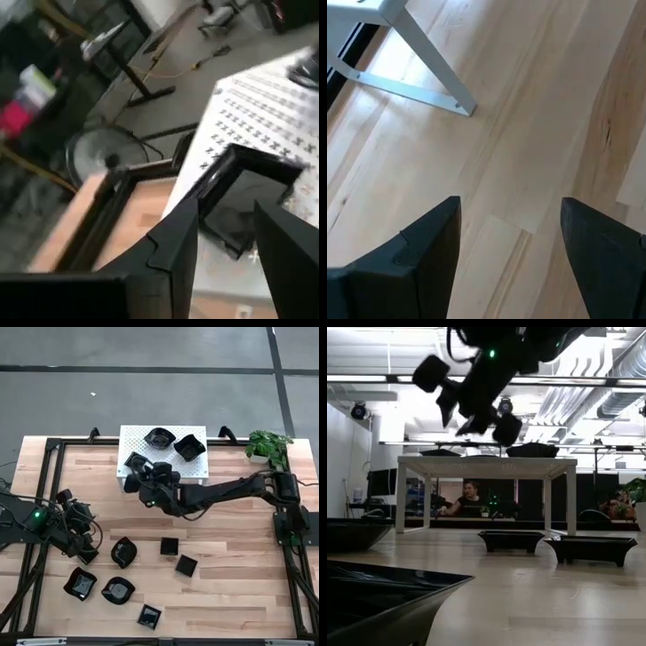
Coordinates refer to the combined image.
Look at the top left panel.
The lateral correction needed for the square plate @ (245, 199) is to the right.
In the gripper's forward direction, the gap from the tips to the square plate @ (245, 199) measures 56 millimetres.
